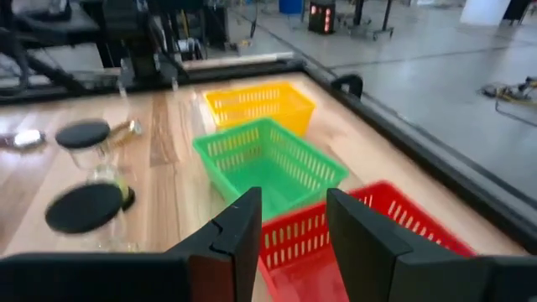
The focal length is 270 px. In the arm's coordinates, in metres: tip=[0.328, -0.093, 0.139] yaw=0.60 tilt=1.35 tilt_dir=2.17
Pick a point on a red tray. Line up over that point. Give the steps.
Red tray: at (309, 275)
Going straight down, the gripper lands: below the image
Error right in the image ≈ 0.026 m
Error up in the image ≈ 0.063 m
Image right, in the arm's axes = (cos(yaw), sin(yaw)) = (cos(0.60), sin(0.60)) = (0.825, 0.565)
Image up, in the arm's axes = (-sin(yaw), cos(yaw)) = (-0.565, 0.825)
Move = error right · image right + error up · image up = 0.026 · (0.825, 0.565) + 0.063 · (-0.565, 0.825) = (-0.014, 0.067) m
New position = tip + move = (0.328, -0.093) + (-0.014, 0.067) = (0.314, -0.026) m
Length of the move = √((-0.014)² + 0.067²) = 0.068 m
Already lined up (within 0.02 m)? 0.068 ≥ 0.02, so no
